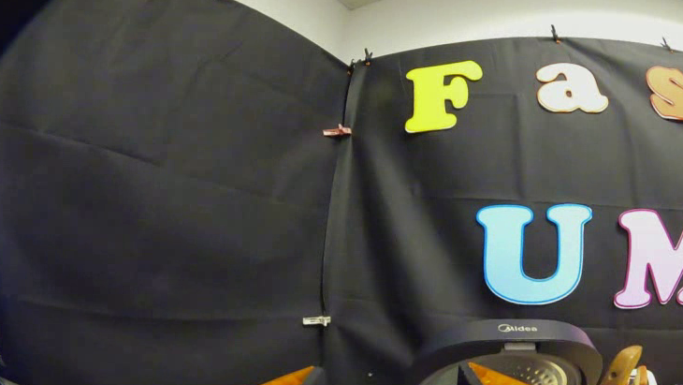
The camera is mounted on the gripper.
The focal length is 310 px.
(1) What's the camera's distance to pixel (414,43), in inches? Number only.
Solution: 47.7
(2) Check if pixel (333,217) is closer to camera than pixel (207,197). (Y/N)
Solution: N
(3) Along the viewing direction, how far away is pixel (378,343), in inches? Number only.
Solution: 34.4
